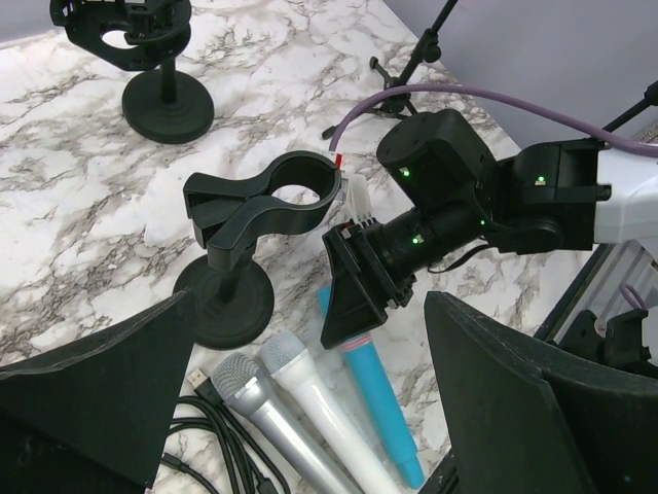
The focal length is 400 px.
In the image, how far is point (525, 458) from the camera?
7.6cm

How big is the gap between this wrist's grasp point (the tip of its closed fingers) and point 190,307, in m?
0.044

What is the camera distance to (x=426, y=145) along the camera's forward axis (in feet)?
0.983

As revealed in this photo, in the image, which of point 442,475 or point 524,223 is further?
point 442,475

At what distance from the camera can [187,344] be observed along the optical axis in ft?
0.449

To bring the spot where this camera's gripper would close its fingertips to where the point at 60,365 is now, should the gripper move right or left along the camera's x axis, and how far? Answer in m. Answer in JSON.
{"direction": "left", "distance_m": 0.048}

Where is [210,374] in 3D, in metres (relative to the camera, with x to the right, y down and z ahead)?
(-0.126, 0.126, 0.415)

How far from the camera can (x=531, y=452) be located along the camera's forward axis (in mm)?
74

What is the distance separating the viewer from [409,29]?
0.753 m

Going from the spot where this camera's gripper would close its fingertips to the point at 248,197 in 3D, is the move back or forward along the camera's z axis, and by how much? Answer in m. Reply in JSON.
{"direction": "forward", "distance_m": 0.092}

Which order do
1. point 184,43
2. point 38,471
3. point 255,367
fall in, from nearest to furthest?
point 38,471 < point 184,43 < point 255,367

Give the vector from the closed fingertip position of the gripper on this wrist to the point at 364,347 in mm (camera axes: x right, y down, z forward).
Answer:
(41, 82, 275)

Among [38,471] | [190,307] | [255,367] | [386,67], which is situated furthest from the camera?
[386,67]

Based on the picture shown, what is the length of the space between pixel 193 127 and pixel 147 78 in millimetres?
84

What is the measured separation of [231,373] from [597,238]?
0.329 metres

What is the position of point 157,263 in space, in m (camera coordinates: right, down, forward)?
(-0.191, 0.013, 0.441)

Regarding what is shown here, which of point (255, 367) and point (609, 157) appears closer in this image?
point (609, 157)

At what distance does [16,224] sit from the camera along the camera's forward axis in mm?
411

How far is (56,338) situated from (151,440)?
0.353m

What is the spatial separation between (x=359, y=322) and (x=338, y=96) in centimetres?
38.7

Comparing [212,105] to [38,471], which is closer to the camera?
[38,471]

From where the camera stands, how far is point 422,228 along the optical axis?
359 mm

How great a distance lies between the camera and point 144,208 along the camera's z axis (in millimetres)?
460

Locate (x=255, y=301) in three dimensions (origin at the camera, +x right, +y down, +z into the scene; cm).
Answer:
(-8.4, 5.4, 44.4)

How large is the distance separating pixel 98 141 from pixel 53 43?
154 mm

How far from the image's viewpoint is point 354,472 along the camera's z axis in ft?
1.316

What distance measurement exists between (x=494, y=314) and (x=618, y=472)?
0.540 meters
